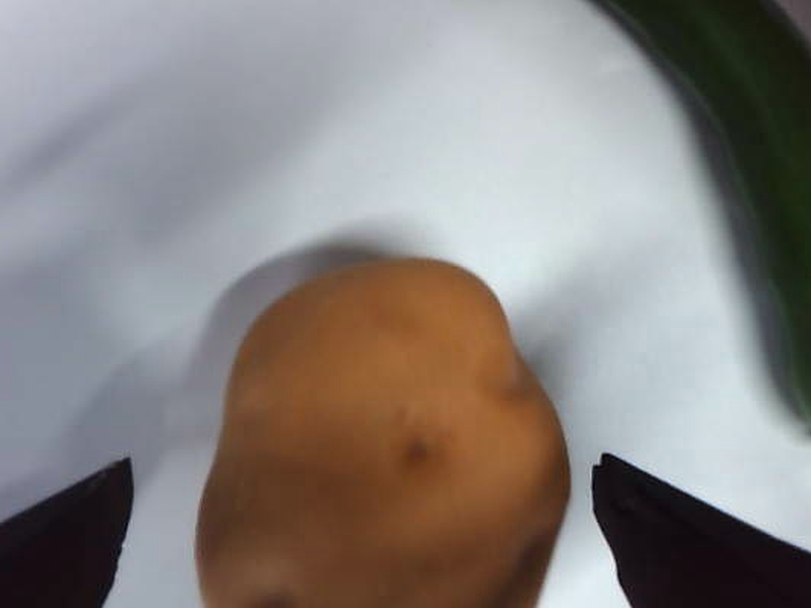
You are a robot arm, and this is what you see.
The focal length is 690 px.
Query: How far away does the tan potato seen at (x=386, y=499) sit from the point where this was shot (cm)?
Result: 10.4
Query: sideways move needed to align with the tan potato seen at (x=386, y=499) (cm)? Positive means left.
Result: -0.3
